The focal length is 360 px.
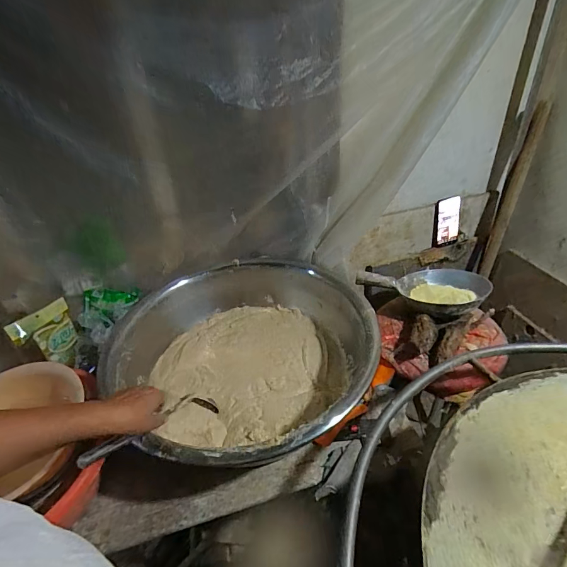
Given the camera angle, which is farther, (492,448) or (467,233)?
(467,233)

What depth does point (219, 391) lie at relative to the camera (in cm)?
87.0

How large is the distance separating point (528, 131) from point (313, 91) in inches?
25.52

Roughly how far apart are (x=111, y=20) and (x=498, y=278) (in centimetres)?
126.4

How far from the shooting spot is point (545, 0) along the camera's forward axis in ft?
2.88

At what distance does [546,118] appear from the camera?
969mm

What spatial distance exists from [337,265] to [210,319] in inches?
15.51

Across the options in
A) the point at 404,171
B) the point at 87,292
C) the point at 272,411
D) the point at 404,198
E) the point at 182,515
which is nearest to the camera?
the point at 182,515

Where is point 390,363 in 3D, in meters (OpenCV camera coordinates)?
(0.258, 0.193, 0.870)

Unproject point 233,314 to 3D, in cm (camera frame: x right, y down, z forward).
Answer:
(-14.7, 9.2, 105.9)

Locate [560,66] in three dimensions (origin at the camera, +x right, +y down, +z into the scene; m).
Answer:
(0.690, -0.541, 0.896)

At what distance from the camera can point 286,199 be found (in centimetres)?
100.4

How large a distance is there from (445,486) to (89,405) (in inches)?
19.38

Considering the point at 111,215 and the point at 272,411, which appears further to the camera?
the point at 111,215

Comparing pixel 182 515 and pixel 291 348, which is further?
pixel 291 348

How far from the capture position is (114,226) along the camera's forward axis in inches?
37.50

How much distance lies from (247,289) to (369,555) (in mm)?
761

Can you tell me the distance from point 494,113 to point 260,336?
87.5 cm

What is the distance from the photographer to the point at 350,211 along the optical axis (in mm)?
988

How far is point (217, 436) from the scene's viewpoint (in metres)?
0.77

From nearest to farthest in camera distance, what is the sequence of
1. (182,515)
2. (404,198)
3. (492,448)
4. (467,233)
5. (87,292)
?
(492,448), (182,515), (87,292), (404,198), (467,233)

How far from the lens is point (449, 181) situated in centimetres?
108.9

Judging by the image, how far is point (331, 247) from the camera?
99.7cm
